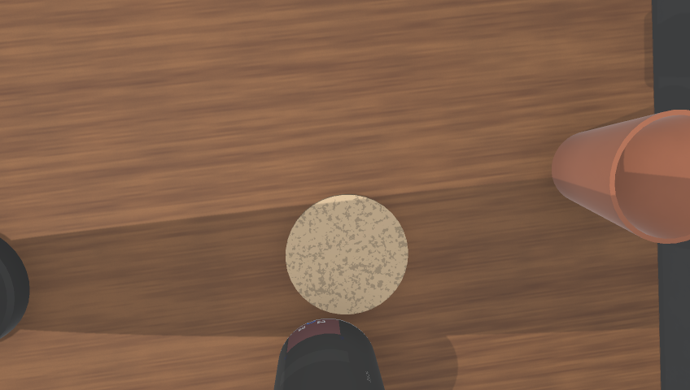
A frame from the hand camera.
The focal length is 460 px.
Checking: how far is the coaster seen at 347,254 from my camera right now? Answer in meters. I'd estimate 0.340m.
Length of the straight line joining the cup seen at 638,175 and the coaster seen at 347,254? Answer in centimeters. Straight line: 21.6cm.
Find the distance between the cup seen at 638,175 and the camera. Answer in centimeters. That's 32.9cm.
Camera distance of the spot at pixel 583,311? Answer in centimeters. Looks like 36.3cm.
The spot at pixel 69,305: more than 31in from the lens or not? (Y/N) N
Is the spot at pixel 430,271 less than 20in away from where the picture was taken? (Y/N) Y
